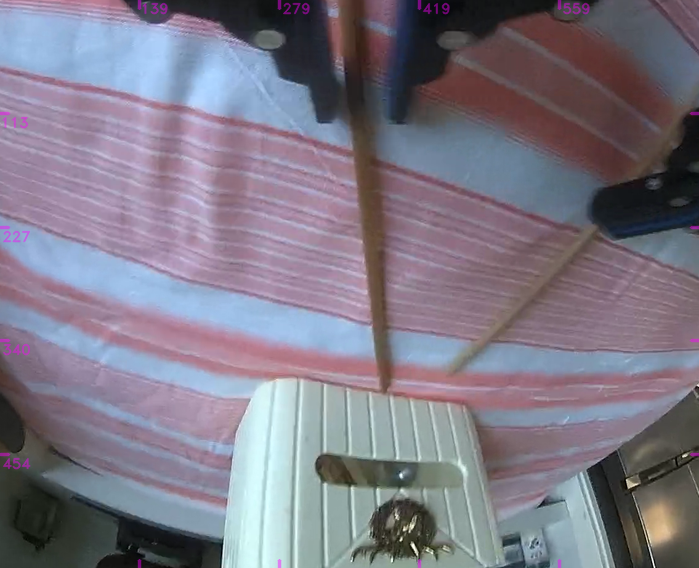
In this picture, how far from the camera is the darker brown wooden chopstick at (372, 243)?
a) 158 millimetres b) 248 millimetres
a
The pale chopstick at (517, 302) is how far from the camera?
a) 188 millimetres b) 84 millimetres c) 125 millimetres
a
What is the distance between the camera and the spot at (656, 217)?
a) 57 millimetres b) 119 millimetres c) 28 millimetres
b
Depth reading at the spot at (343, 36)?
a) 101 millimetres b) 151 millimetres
a
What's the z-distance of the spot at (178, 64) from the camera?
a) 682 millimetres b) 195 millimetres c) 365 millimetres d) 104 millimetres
d
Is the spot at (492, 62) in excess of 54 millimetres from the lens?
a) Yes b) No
a
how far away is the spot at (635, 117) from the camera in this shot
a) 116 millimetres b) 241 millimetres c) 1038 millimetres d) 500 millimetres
a
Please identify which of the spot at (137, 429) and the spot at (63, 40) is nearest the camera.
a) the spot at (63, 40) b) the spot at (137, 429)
a
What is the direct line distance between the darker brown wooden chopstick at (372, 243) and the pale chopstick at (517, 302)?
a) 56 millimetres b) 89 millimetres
b
